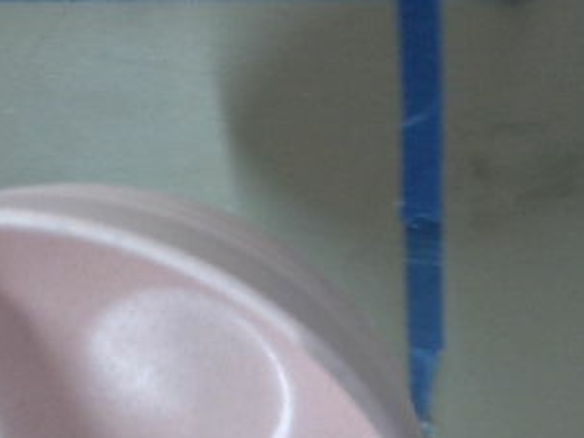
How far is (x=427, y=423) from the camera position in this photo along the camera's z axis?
0.251 metres

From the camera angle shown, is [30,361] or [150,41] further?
[150,41]

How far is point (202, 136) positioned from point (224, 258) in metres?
0.100

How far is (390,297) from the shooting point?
0.775 feet

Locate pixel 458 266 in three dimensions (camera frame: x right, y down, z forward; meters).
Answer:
(0.042, 0.012, 0.227)

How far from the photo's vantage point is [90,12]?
0.724 feet

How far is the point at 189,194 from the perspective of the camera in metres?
0.237

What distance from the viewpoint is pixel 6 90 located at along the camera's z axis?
23.6 cm

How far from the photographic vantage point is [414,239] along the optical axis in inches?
8.94

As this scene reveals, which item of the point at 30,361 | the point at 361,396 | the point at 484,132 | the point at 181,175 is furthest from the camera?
the point at 181,175

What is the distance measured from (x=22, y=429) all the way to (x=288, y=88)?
9.6 centimetres

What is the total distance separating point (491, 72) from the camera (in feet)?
0.667

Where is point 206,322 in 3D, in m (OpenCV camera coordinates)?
(-0.017, 0.021, 0.186)

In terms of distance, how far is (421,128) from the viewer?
0.700 feet

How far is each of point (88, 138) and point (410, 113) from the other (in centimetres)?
8.4

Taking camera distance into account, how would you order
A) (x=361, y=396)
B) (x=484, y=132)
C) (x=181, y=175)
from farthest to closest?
1. (x=181, y=175)
2. (x=484, y=132)
3. (x=361, y=396)

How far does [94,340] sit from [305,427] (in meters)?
0.047

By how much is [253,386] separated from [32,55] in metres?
0.103

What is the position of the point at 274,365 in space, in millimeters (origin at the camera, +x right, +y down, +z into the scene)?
(-3, 30, 186)

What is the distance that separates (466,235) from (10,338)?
10.9 cm

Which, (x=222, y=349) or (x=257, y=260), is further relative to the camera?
(x=222, y=349)

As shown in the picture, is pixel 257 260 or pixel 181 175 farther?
pixel 181 175

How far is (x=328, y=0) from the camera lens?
0.205 meters
